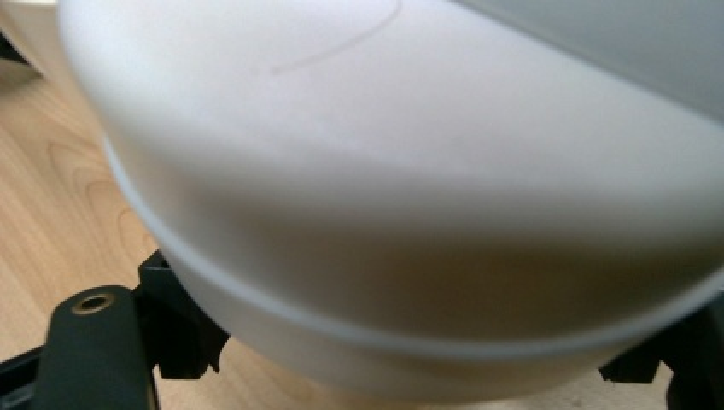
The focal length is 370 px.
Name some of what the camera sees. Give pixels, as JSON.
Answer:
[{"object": "white bowl", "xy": [410, 197]}]

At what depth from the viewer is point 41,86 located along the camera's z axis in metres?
0.240

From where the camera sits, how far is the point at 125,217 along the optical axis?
175 millimetres

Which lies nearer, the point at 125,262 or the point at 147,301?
the point at 147,301

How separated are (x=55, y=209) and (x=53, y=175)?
0.083ft

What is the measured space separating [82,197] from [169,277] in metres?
0.152

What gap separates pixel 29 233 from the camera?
170 mm

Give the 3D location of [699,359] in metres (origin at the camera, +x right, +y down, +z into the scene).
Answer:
(0.056, 0.026, 0.062)

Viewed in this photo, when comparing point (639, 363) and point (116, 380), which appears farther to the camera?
point (639, 363)

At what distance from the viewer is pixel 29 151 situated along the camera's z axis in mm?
203

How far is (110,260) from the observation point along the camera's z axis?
161 mm

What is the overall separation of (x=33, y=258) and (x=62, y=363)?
15.2 centimetres

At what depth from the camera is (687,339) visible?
6.5 cm

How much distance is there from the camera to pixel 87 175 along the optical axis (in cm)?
19.2

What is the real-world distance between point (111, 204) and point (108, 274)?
0.132 feet

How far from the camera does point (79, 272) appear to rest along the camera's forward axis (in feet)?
0.517

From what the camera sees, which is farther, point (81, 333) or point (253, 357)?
point (253, 357)

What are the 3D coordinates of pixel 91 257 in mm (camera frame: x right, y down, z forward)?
(-119, 23, 162)
